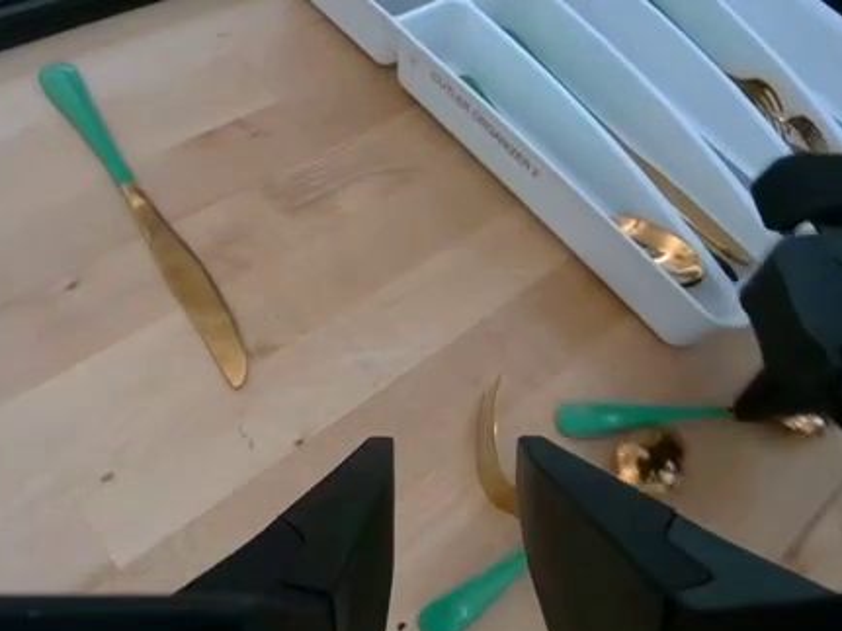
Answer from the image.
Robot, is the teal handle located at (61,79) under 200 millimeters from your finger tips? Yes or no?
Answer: No
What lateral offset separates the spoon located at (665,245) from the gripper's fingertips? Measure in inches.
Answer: Right 5.5 inches
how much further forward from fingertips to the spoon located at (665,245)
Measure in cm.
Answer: Around 25.3 centimeters
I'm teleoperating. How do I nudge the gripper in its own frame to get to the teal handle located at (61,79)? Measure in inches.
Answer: Left 8.0 inches, up 3.3 inches, forward 11.8 inches
